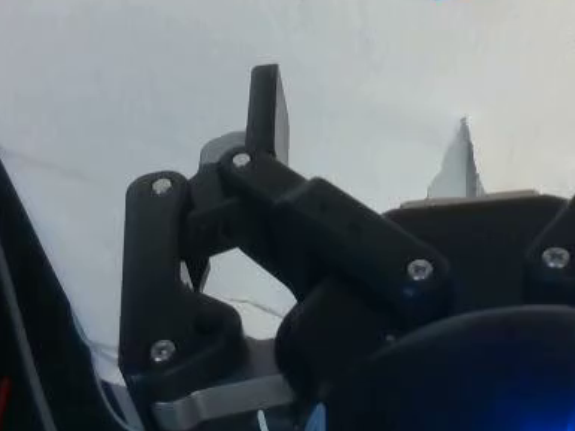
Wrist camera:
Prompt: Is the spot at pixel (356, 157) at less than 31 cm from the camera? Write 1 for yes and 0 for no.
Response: 0

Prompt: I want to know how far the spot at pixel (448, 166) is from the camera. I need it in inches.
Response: About 28.6 in.

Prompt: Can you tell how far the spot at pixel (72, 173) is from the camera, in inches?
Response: Depth: 29.9 in.

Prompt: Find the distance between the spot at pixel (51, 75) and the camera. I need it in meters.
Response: 0.682 m from the camera.

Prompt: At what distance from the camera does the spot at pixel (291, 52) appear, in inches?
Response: Estimated at 25.7 in.

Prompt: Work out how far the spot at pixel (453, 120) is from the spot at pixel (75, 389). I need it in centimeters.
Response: Close to 71.1 cm.

